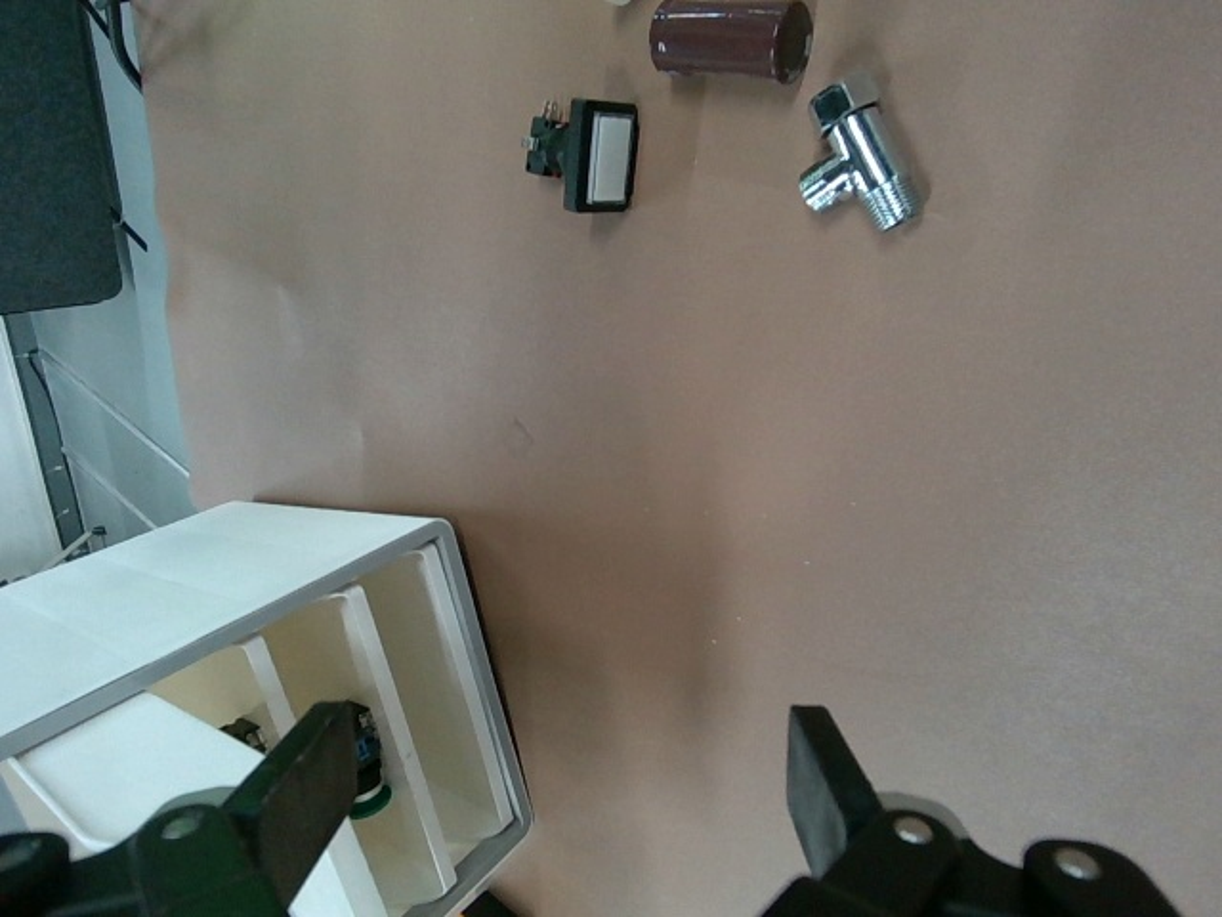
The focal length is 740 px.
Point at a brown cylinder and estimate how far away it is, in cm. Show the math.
Location: (730, 35)
Edge pixels: (650, 42), (810, 42)
Size in the image = 810 - 650 = 160 px
True size ≈ 6.6 cm
Depth = focal length × true size / size in the image = 740 × 6.6 / 160 = 30.5 cm
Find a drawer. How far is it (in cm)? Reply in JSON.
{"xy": [451, 652], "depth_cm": 55.7}
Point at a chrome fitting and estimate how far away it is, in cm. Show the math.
Location: (860, 170)
Edge pixels: (798, 185), (890, 143)
Size in the image = √((890 - 798)² + (185 - 143)²) = 101 px
True size ≈ 3.7 cm
Depth = focal length × true size / size in the image = 740 × 3.7 / 101 = 27.1 cm
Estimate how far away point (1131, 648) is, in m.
0.291
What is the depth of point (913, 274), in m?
0.299
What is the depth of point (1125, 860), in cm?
9.8
